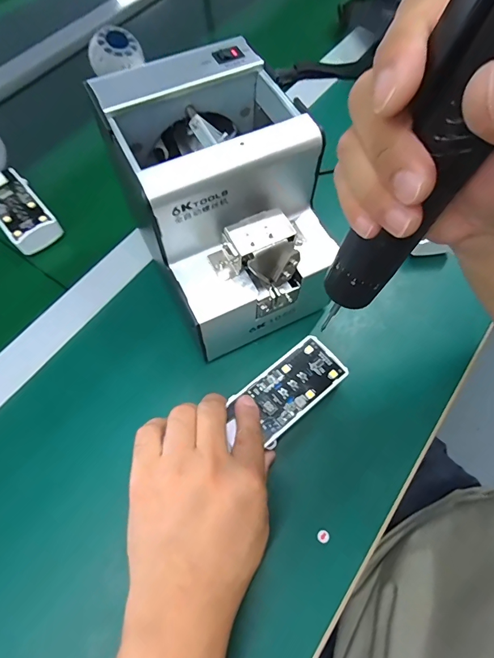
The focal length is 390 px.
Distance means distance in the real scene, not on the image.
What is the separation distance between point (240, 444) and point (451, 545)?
8.94 inches

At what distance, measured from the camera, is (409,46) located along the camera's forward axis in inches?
4.98

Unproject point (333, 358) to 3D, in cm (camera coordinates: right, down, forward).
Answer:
(7.0, 2.4, 31.3)

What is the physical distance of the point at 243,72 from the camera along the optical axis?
277 millimetres

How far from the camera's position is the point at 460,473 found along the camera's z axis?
1.559 feet

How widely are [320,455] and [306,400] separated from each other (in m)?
0.047

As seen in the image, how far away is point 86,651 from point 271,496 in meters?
0.156

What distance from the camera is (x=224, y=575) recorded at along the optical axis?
0.201 metres

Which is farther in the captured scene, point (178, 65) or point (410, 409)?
point (410, 409)

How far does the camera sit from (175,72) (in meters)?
0.276

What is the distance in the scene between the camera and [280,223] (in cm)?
27.2

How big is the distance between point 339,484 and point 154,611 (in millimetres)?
156

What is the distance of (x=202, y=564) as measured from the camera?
0.201 metres

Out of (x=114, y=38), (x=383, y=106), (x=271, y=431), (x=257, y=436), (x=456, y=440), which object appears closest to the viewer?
(x=383, y=106)

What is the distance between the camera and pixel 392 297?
36.2 cm

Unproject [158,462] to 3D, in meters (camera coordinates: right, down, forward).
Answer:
(-0.052, 0.078, 0.226)

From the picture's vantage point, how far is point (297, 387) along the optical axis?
0.302 metres

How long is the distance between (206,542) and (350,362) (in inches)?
7.58

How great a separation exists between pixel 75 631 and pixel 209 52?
41.6cm

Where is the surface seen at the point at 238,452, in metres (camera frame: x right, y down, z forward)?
(-0.005, 0.077, 0.241)

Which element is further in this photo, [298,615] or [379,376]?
[379,376]

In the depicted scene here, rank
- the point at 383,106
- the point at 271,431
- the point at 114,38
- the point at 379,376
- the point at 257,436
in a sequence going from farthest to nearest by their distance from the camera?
the point at 114,38 → the point at 379,376 → the point at 271,431 → the point at 257,436 → the point at 383,106

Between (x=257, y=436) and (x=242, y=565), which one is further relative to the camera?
(x=257, y=436)
